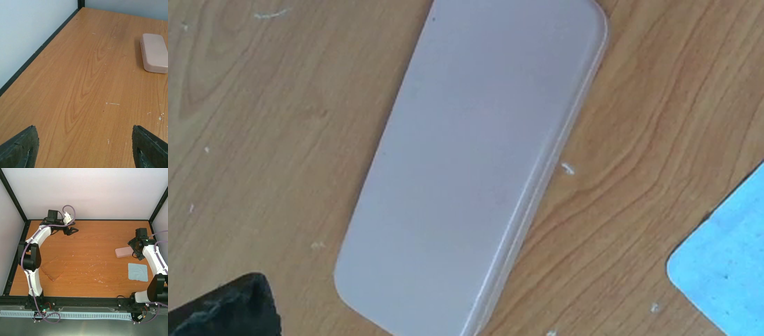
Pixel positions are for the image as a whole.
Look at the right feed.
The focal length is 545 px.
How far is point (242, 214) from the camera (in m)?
0.291
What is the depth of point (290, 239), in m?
0.282
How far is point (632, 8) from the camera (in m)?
0.227
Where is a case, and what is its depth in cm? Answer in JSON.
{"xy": [474, 147], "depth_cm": 21.7}
